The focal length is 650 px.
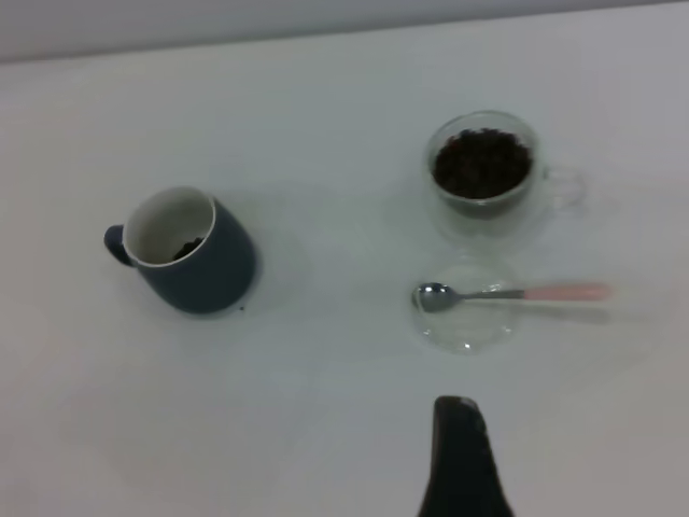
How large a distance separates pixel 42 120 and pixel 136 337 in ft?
1.060

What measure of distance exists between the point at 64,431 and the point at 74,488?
0.167ft

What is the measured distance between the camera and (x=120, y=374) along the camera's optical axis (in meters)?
0.566

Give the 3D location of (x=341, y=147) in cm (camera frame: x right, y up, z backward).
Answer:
(0.3, 11.3, -62.6)

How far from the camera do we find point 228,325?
0.562 metres

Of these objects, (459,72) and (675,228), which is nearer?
(675,228)

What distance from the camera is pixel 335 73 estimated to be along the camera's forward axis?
0.673 meters

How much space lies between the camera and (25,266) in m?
0.649

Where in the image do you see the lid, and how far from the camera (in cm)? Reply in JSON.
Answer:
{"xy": [465, 315], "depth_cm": 51.7}

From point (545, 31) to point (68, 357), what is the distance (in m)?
0.537

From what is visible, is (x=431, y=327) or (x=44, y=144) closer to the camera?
(x=431, y=327)

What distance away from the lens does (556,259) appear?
52.1 cm

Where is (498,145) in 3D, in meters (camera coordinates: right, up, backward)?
(0.124, 0.093, -0.511)

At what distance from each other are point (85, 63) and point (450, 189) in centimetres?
50.0

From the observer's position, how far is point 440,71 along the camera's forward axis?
642 millimetres

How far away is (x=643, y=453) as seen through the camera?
44.2 cm

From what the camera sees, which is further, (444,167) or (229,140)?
(229,140)

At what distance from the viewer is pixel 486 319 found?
0.511 metres
